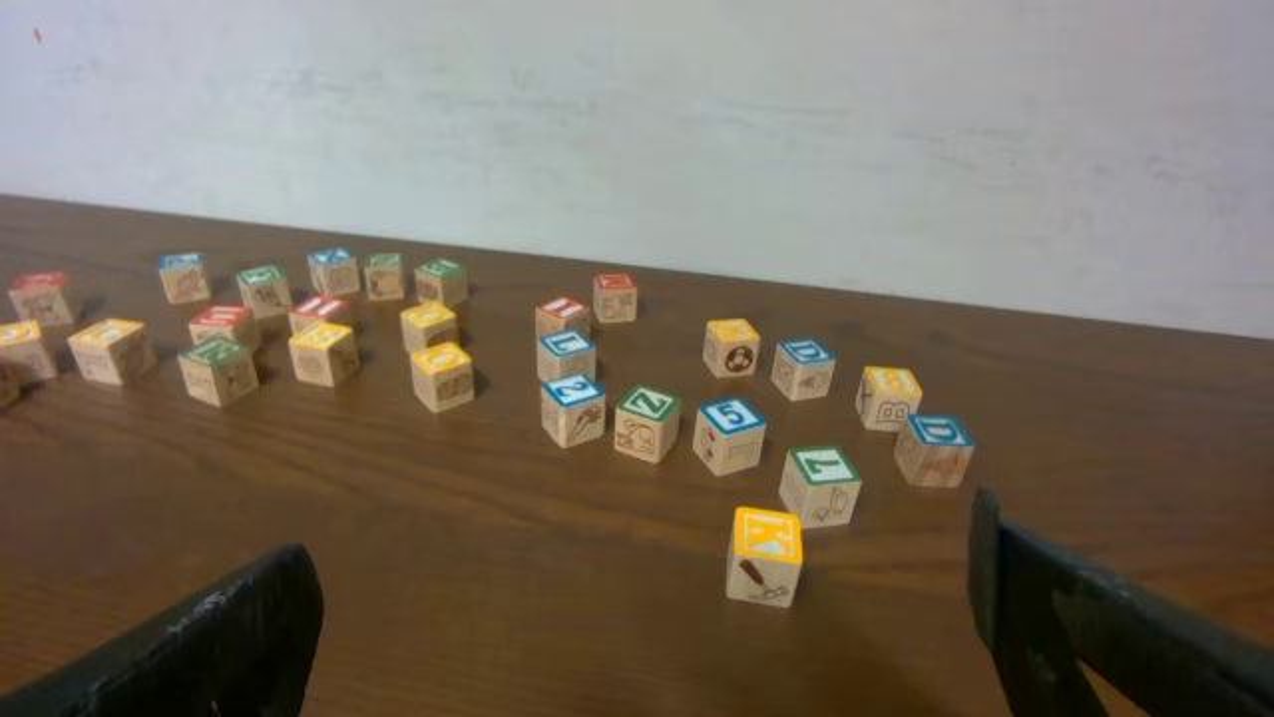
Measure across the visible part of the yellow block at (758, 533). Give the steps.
True span ~ 2.8 cm
Endpoints: (735, 531), (798, 538)
Span in pixels = sqrt((798 - 735)**2 + (538 - 531)**2) = 63 px
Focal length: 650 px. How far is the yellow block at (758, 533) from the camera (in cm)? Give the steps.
Depth = focal length * true span / span in pixels = 650 * 2.8 / 63 = 28.9 cm
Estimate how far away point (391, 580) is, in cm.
29.7
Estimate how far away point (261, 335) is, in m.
0.480
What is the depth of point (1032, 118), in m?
0.508
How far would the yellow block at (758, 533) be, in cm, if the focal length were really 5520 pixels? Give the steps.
Depth = focal length * true span / span in pixels = 5520 * 2.8 / 63 = 245.3 cm
